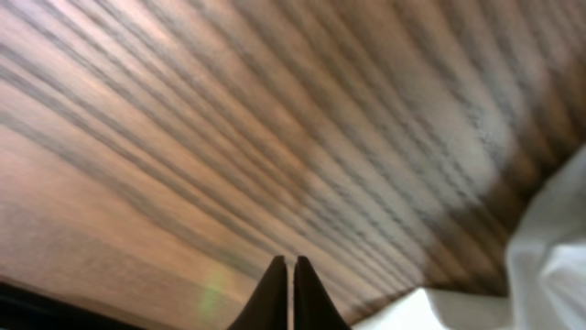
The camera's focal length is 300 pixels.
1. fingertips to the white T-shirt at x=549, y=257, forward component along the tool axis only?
0.007 metres.
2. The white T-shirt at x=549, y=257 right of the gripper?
Yes.
